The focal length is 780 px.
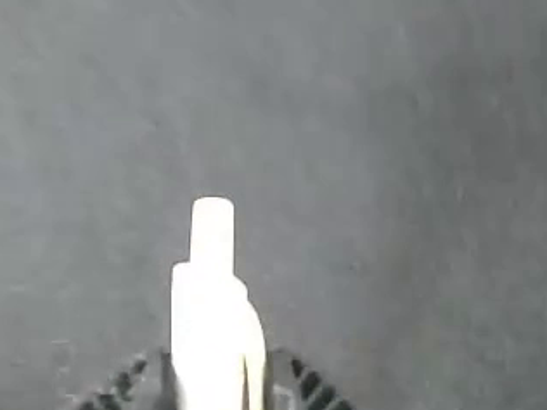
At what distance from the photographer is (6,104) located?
0.686 ft

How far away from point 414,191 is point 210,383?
78 mm

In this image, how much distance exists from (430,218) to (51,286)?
101 millimetres

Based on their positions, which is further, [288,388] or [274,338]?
[274,338]

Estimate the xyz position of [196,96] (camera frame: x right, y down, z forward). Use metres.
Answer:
(-0.019, -0.027, 0.196)

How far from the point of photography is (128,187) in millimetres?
202

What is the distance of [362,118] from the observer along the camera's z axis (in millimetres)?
186

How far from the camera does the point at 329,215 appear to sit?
189 mm

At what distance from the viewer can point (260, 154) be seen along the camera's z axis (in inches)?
7.59

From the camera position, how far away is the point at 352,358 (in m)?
0.19

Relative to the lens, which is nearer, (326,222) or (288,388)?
(288,388)

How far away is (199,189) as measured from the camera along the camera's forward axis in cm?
19.7

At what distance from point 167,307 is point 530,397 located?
3.59 inches

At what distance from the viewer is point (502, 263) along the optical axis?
0.590 feet

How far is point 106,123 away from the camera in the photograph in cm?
20.2

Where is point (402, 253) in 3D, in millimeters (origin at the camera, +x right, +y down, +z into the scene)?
(31, 12, 185)

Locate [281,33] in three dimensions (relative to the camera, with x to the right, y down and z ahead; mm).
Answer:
(2, -40, 190)

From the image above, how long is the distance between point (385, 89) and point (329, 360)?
0.07m

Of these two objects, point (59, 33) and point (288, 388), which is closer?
point (288, 388)

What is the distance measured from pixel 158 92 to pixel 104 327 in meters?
0.06
